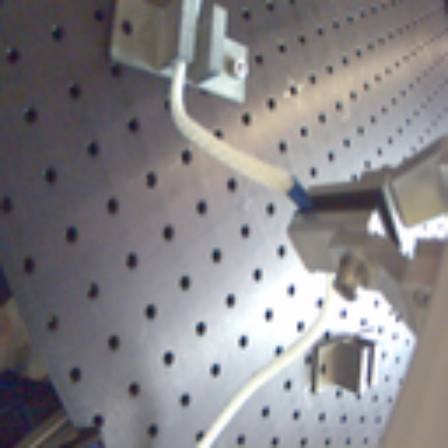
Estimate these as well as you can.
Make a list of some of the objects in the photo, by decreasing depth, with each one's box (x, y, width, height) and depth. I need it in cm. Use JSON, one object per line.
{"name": "metal bracket", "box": [312, 336, 66, 56], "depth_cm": 28.7}
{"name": "metal bracket", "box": [112, 0, 136, 102], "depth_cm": 19.0}

